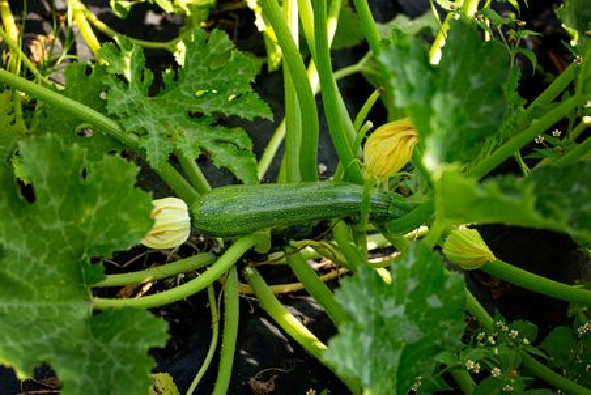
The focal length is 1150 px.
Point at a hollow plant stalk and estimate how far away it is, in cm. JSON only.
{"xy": [187, 285], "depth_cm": 100.0}
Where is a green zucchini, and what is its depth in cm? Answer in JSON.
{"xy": [288, 206], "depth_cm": 108.5}
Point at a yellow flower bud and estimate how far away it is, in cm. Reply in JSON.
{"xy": [388, 148], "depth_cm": 102.8}
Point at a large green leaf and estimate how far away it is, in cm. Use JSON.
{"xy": [187, 101], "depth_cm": 111.8}
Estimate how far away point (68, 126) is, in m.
1.140
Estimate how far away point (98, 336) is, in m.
0.904
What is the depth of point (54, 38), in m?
1.349
